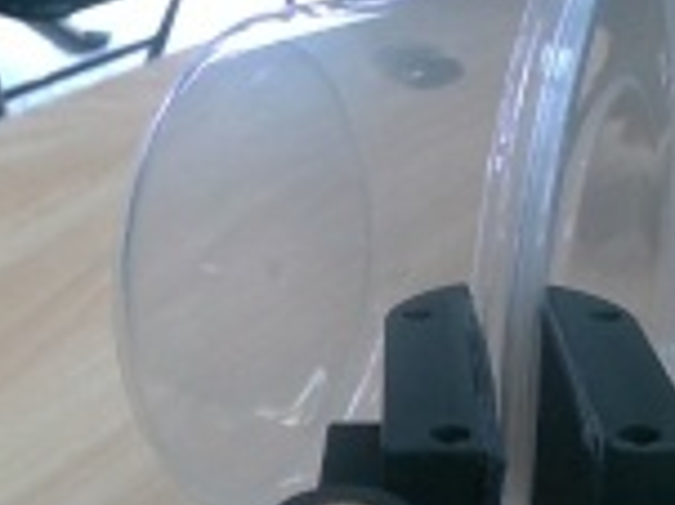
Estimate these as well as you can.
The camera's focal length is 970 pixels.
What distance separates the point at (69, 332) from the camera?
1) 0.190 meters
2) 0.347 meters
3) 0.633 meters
2
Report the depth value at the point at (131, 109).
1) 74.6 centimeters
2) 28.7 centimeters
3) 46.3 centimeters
3
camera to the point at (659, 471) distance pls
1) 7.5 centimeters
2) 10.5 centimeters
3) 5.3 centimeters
1
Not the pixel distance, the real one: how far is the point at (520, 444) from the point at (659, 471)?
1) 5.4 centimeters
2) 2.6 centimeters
2
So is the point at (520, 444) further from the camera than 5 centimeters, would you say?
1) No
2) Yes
2
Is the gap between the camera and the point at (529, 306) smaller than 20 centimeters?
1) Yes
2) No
1
